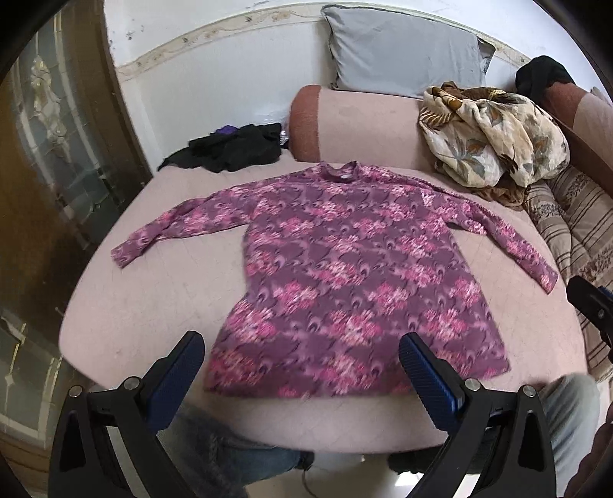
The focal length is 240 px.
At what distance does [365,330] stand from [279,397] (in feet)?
0.481

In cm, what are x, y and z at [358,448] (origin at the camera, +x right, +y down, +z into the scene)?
(7.0, 23.0, 21.8)

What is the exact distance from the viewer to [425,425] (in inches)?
8.57

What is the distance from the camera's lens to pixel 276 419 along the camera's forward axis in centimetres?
24.6

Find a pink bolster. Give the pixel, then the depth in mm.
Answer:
(360, 126), 593 mm

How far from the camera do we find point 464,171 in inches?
18.85

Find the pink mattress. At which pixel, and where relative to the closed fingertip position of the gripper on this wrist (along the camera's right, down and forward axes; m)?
(134, 307), offset (-0.323, 0.051, 0.233)

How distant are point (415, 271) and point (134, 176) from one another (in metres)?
1.244

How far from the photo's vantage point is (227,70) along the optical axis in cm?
68.0

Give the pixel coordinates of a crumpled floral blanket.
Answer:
[494,138]

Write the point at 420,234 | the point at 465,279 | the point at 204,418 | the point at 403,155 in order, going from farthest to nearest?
the point at 403,155, the point at 420,234, the point at 465,279, the point at 204,418

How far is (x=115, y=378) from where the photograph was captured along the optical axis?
0.881 feet

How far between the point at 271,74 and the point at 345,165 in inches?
21.59

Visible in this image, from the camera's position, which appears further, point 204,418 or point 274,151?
point 274,151

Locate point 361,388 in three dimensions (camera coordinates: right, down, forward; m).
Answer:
(0.074, 0.156, 0.257)

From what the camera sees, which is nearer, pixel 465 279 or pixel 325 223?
pixel 465 279

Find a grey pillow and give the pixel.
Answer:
[402, 54]

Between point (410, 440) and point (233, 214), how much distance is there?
508 millimetres

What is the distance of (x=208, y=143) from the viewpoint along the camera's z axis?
2.140 ft

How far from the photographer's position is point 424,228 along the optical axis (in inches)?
16.87

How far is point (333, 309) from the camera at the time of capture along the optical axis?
33.4cm
